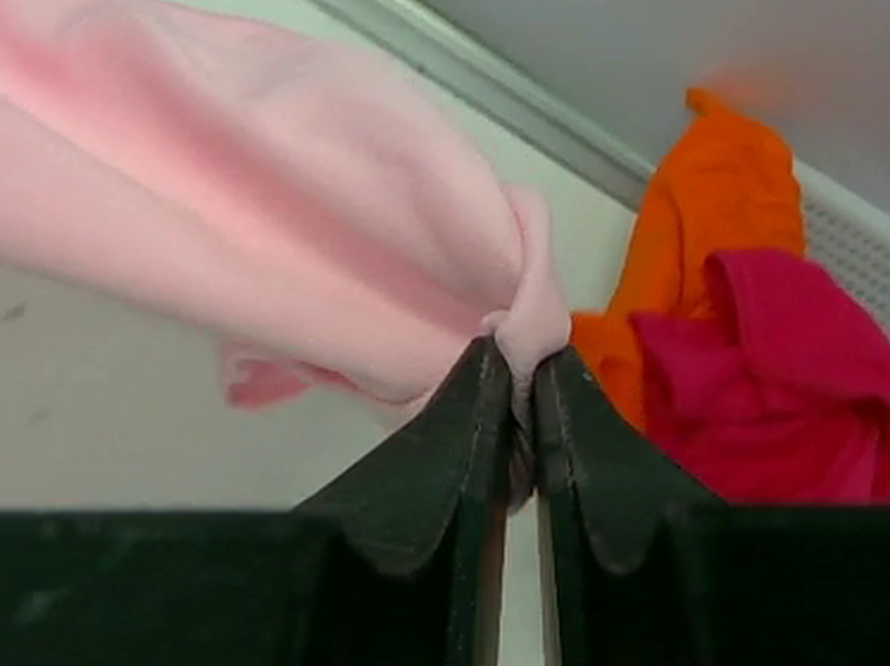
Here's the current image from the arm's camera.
Query: How far from the tips of my gripper is the pink cloth at (779, 398)? I need it in cm.
Result: Approximately 40.9 centimetres.
